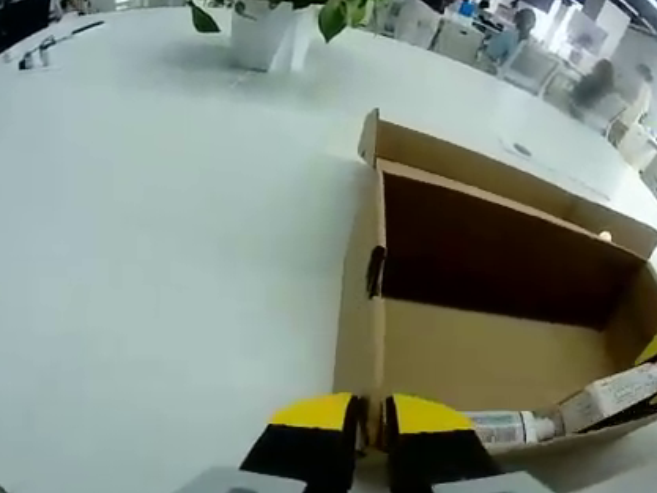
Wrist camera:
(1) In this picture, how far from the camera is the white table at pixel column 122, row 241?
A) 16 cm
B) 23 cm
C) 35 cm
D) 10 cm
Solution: B
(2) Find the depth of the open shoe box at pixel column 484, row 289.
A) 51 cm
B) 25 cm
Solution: B
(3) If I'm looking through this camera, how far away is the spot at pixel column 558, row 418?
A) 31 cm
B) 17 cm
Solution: B
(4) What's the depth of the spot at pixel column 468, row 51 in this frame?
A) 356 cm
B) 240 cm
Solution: B
